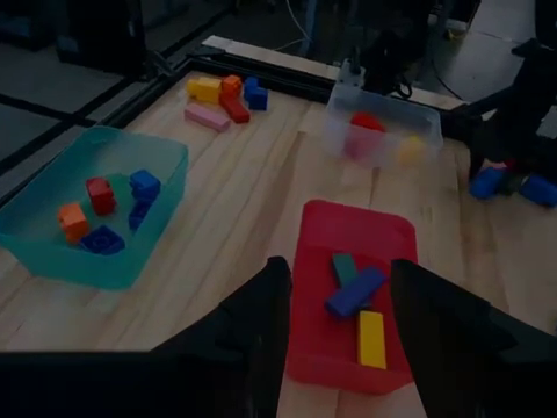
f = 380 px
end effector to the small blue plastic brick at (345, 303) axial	23.2 centimetres
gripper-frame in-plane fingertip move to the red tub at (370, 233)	right: 6.0 centimetres, down: 11.9 centimetres
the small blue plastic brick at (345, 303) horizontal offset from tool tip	right: 2.5 centimetres
